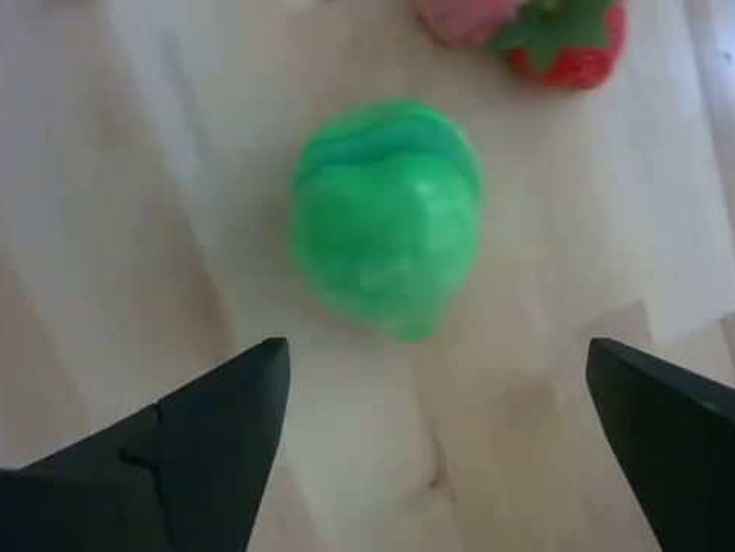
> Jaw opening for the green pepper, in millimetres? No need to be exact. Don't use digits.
Forty-seven millimetres
